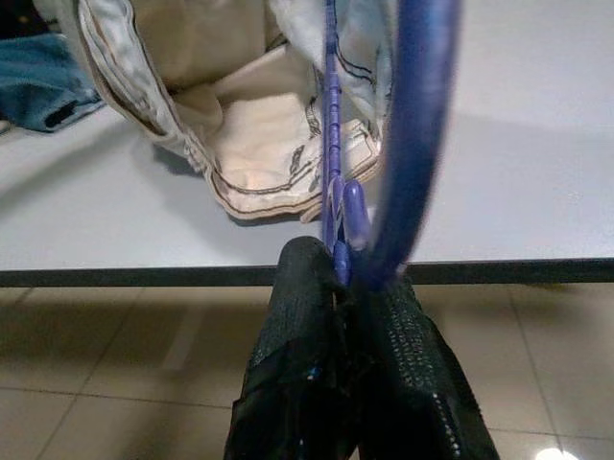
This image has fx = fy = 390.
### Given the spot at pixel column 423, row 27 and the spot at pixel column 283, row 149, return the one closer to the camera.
the spot at pixel column 423, row 27

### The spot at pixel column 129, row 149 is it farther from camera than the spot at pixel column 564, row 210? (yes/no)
yes

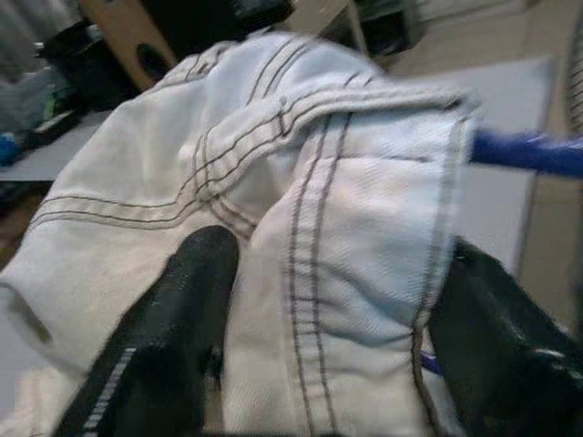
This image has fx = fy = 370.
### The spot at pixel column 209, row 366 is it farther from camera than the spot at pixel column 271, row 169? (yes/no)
no

